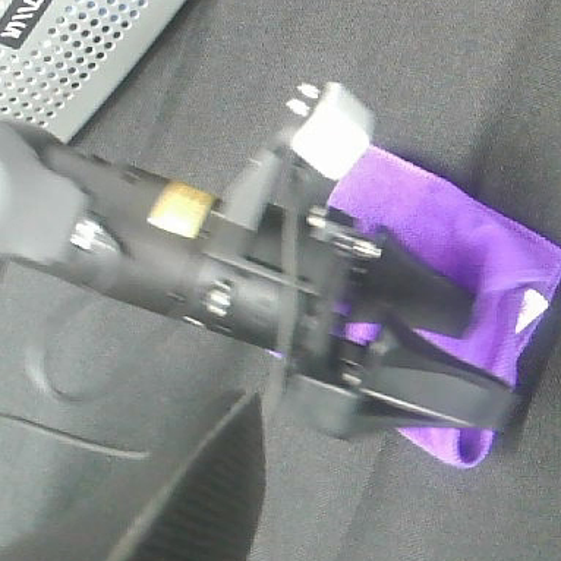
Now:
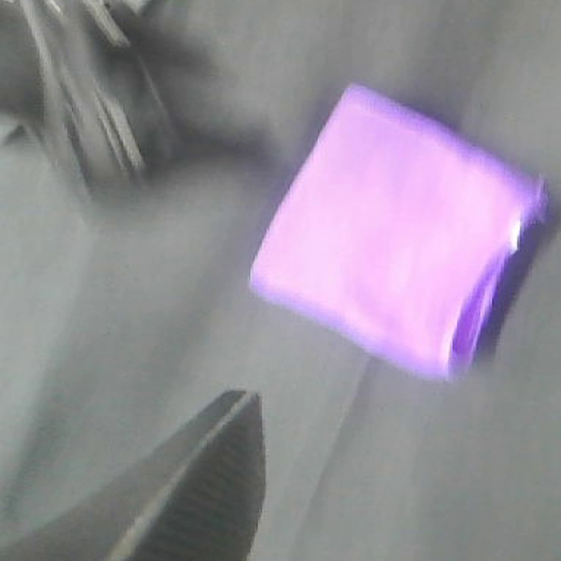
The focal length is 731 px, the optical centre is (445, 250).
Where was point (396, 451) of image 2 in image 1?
[412, 543]
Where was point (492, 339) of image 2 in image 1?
[517, 420]
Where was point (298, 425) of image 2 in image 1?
[309, 507]
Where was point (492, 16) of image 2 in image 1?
[514, 56]
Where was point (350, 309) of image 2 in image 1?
hidden
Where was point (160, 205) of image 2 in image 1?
hidden
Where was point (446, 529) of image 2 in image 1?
out of view
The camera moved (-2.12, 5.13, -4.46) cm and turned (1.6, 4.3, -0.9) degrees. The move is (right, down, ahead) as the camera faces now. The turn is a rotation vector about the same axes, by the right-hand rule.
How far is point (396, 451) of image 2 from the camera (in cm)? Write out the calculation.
Same point in image 1: (412, 543)
Lens distortion: small
Without the rotation = (412, 543) rotated by (-1.6, -4.3, 0.9) degrees = (351, 568)
Shift in y = 568 - 451 = 117 px
Pixels from centre = 568 - 250 = 318 px
Depth = (focal length * move down - pixels from centre * move ahead) / shift = (731 * 5.13 - 318 * (-4.46)) / 117 = (3750.03 - (-1418.28)) / 117 = 5168.31 / 117 = 44.2 cm
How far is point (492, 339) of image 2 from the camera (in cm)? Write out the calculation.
Same point in image 1: (517, 420)
Lens distortion: small
Without the rotation = (517, 420) rotated by (-1.6, -4.3, 0.9) degrees = (459, 442)
Shift in y = 442 - 339 = 103 px
Pixels from centre = 442 - 250 = 192 px
Depth = (focal length * move down - pixels from centre * move ahead) / shift = (731 * 5.13 - 192 * (-4.46)) / 103 = (3750.03 - (-856.32)) / 103 = 4606.35 / 103 = 44.7 cm
